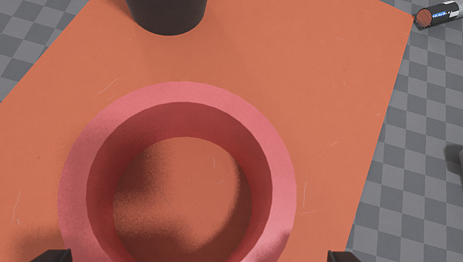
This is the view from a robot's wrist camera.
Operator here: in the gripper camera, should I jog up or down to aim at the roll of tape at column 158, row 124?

Up from the camera's view.

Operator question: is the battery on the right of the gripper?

Yep.

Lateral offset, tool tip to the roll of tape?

For the roll of tape: 2.8 centimeters left.

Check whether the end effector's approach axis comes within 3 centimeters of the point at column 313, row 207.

Nope.

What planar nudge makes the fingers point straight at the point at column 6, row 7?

Move 13.7 centimeters left and 8.1 centimeters up.

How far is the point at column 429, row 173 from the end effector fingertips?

The fingertips are 17.1 centimeters from the point at column 429, row 173.

